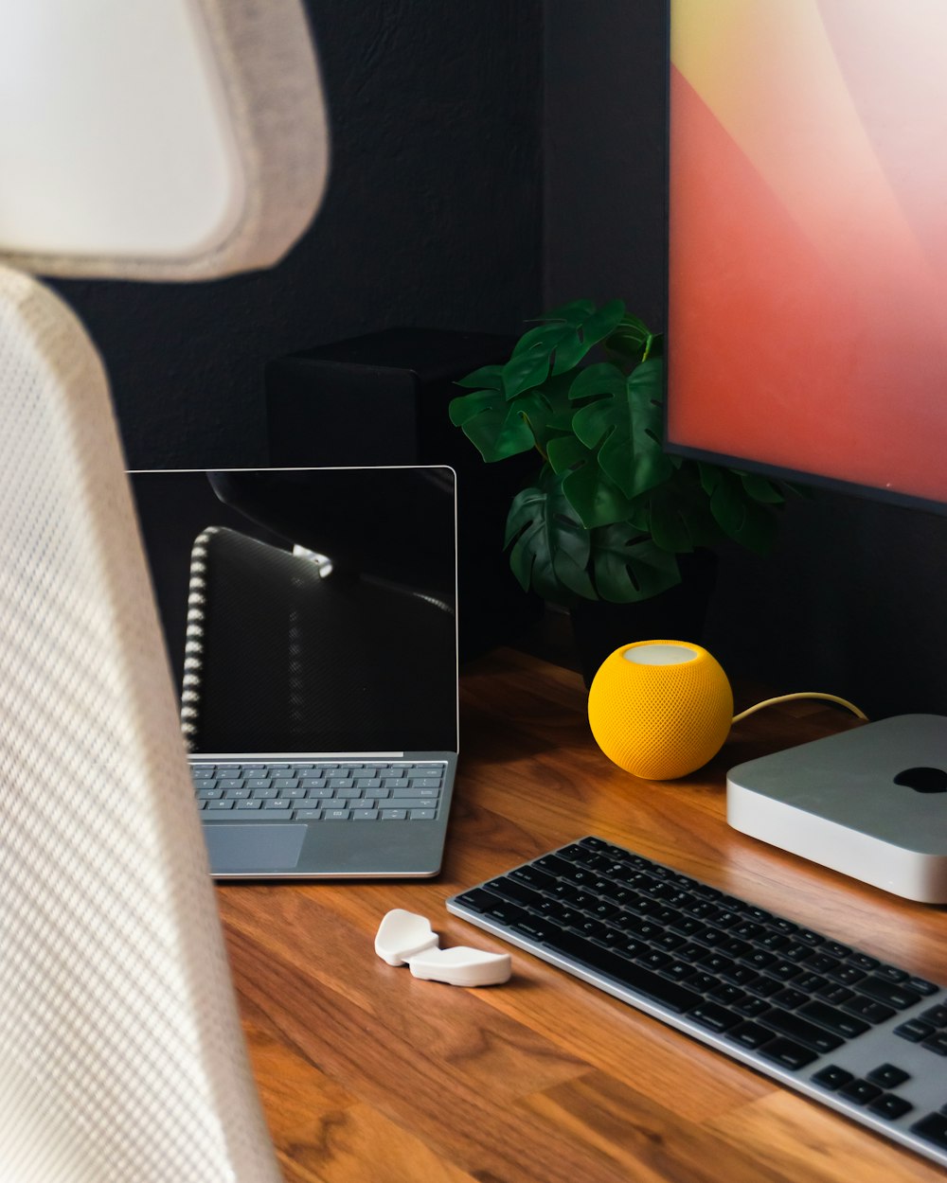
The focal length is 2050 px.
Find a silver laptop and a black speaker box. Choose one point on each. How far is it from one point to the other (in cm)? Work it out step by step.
Silver laptop: at (311, 662), depth ~ 140.8 cm
Black speaker box: at (410, 430), depth ~ 155.7 cm
Gap in the image plane ~ 18.4 cm
Depth gap = 155.7 - 140.8 = 14.9 cm
Distance = sqrt(gap in the image plane**2 + depth gap**2) = sqrt(18.4**2 + 14.9**2) = 23.7 cm
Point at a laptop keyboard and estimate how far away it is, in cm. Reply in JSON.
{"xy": [318, 791], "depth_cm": 135.4}
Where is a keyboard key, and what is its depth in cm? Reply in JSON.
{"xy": [626, 973], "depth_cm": 112.0}
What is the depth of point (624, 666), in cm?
137.1
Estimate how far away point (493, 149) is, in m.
1.842
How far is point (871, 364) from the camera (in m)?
1.275
